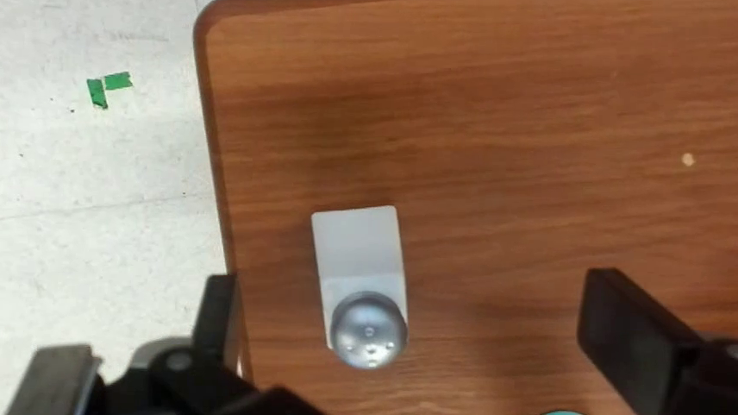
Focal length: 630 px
pixel <190, 239> vs pixel <622, 141> closest:
Pixel <622, 141>.
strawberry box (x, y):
Not in view.
brown wood-grained table (x, y):
<522, 122>
